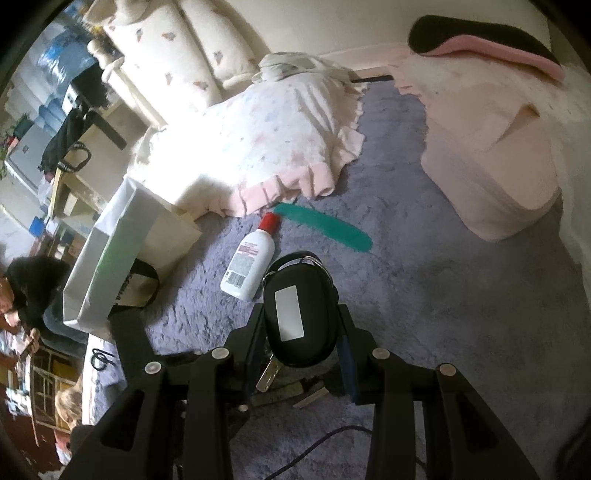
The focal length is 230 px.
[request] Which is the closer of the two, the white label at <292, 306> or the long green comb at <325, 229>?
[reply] The white label
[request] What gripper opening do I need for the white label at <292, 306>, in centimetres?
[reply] 1.2 centimetres
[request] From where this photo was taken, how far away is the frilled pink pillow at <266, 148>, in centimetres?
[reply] 32.7 centimetres
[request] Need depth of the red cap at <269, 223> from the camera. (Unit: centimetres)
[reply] 30.6 centimetres
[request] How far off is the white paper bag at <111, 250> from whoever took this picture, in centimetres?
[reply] 26.9 centimetres
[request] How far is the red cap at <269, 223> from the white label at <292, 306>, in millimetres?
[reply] 213 millimetres
